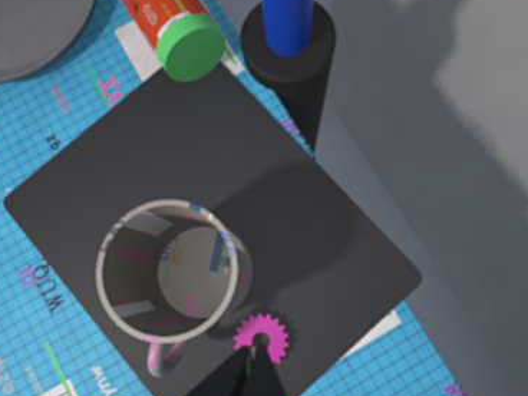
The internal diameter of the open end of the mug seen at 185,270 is 83 millimetres.
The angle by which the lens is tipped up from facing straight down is 13°.
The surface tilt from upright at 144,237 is 0°.
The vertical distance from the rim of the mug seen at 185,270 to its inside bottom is 95 millimetres.
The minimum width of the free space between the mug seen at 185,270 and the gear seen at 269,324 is 12 millimetres.
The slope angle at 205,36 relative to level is 90°.
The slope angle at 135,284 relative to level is 90°.
